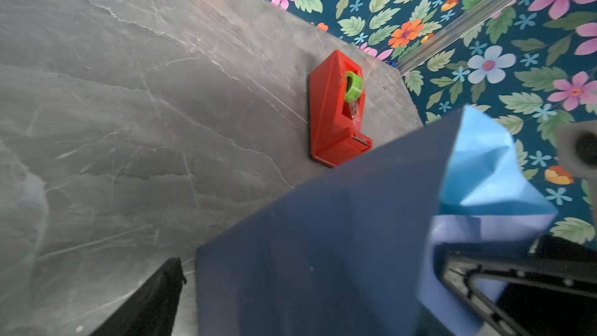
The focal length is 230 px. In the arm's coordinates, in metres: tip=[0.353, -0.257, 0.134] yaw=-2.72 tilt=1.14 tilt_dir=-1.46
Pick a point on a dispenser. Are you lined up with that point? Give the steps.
Dispenser: pixel (335, 113)
Going straight down, the gripper lands at: (187, 285)
Gap right in the picture: about 0.137 m
Gap up in the picture: about 0.183 m
Picture right, in the arm's axes = (cos(yaw), sin(yaw)) = (cos(-2.72), sin(-2.72)) = (-0.912, -0.409)
Picture up, in the arm's axes = (-sin(yaw), cos(yaw)) = (0.409, -0.912)
Move = gap right * picture right + gap up * picture up = 0.137 * (-0.912, -0.409) + 0.183 * (0.409, -0.912) = (-0.050, -0.223) m
New position = tip + move = (0.353, -0.257) + (-0.050, -0.223) = (0.303, -0.480) m
Length of the move = sqrt((-0.050)^2 + (-0.223)^2) = 0.229 m
Lined up (within 0.02 m)? 0.229 >= 0.02, so no
